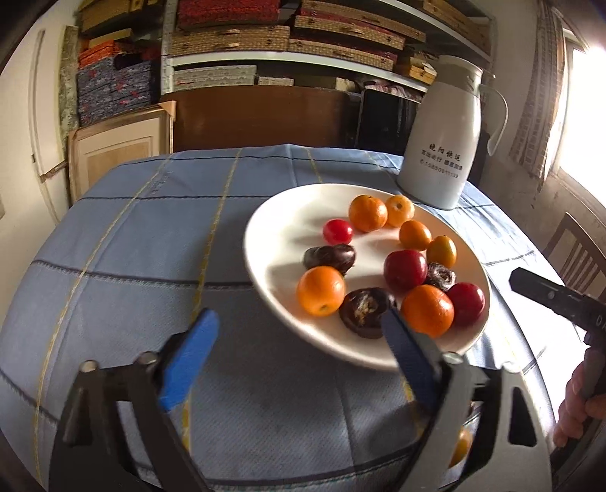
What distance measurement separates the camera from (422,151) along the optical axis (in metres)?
0.348

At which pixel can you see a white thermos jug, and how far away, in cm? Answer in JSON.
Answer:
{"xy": [441, 140], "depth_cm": 31.3}

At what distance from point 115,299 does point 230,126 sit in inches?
38.56

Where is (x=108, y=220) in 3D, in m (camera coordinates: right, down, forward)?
(-0.274, -0.041, 0.248)

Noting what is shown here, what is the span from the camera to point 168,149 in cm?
85.4

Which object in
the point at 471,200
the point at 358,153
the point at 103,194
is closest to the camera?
the point at 103,194

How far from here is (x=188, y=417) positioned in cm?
11.0

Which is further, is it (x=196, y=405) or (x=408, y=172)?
(x=408, y=172)

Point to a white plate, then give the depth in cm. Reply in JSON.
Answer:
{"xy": [280, 212], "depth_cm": 25.2}

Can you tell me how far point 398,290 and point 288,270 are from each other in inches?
3.96

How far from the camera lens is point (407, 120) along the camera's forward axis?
95.4cm

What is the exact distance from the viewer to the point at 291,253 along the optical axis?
23.0 cm

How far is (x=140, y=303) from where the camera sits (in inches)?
6.65

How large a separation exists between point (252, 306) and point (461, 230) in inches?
14.14

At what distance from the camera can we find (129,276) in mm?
189

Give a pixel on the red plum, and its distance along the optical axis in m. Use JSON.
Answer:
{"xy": [466, 303], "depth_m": 0.151}

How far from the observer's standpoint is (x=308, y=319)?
159mm

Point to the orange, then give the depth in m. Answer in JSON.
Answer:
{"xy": [320, 291], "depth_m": 0.156}

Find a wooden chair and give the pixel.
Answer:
[576, 249]

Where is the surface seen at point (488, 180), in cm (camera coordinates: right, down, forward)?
(124.5, -45.1, 110.7)

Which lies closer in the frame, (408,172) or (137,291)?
(137,291)

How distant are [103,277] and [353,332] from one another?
249 mm
